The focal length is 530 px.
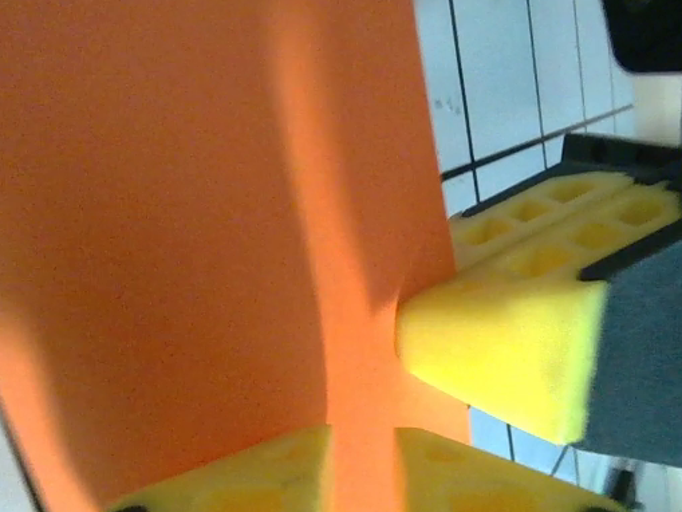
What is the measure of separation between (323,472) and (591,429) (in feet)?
0.18

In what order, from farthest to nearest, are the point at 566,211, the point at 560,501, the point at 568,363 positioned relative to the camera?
the point at 566,211 → the point at 568,363 → the point at 560,501

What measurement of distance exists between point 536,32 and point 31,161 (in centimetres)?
29.8

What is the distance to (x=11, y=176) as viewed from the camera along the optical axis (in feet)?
0.29

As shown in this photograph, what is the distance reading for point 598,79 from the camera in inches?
16.56

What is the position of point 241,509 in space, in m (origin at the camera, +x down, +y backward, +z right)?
(0.034, -0.071, -0.013)

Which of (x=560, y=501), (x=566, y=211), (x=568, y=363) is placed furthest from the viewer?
(x=566, y=211)

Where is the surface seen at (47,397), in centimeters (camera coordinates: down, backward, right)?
(2.6, -9.6, -5.3)

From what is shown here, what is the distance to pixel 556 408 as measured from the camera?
0.10 m

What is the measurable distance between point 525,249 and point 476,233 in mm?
18

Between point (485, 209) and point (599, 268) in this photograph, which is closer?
point (599, 268)

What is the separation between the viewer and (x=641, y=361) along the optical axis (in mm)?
97

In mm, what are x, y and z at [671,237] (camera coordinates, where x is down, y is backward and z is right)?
(-3, -93, 59)

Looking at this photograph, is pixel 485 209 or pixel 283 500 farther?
pixel 485 209

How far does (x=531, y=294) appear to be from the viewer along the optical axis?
94mm

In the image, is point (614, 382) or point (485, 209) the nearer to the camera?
point (614, 382)

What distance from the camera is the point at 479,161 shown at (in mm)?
245

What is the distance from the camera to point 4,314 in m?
0.09

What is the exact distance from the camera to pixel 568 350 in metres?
0.09

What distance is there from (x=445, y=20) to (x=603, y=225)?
14.9 cm

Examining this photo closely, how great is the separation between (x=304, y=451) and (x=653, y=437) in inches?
2.89

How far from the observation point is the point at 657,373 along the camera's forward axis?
0.10 metres

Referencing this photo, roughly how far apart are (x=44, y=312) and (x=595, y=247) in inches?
4.02
